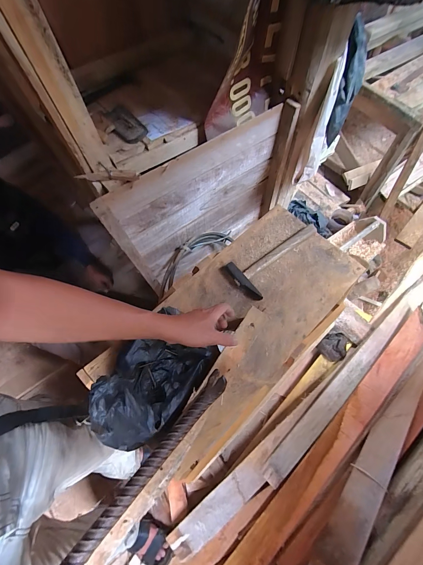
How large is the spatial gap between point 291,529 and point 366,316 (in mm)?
807

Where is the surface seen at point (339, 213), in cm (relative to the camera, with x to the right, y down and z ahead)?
(81.6, -43.9, 173.4)

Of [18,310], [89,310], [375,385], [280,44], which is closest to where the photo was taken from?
[18,310]

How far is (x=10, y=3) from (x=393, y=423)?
1368 mm

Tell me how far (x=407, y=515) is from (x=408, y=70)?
198.2 centimetres

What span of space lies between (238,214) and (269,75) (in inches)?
18.47

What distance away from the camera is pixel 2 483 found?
1.166ft

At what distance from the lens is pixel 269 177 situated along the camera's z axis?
3.272 feet

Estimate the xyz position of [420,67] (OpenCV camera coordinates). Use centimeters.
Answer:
(112.0, -114.8, 145.6)

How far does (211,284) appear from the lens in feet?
2.215

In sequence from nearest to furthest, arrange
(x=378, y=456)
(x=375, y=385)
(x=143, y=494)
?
(x=143, y=494) → (x=378, y=456) → (x=375, y=385)

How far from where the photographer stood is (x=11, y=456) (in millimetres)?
388

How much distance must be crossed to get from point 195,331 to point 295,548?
865 mm

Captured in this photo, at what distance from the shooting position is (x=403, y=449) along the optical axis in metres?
0.868

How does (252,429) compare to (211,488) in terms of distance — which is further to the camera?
(252,429)

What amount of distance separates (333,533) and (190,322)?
82.8 centimetres

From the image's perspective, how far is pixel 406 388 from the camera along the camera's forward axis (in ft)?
3.164

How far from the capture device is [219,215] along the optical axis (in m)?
1.023

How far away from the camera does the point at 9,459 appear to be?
0.380 m

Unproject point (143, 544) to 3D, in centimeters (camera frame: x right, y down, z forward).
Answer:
(-22.6, 86.8, 90.4)

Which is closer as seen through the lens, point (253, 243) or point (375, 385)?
point (253, 243)

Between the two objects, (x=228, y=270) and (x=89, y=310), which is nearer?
(x=89, y=310)

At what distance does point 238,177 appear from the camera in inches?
35.80
